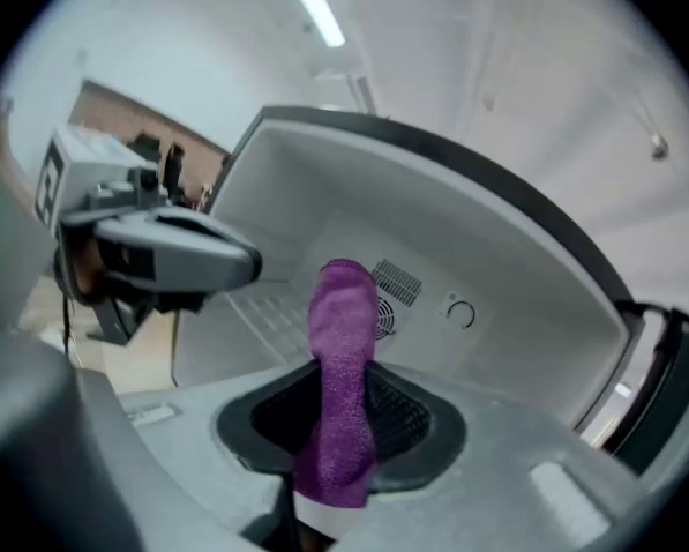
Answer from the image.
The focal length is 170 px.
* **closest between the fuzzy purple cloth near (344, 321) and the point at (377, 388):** The point at (377, 388)
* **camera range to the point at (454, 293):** 26 cm
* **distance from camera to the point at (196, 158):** 187 cm
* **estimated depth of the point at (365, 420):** 9 cm
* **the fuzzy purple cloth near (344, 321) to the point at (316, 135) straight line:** 14 cm
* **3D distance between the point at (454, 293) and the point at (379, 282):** 13 cm
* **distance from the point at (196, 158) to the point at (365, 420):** 346 cm
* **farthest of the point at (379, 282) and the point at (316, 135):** The point at (379, 282)
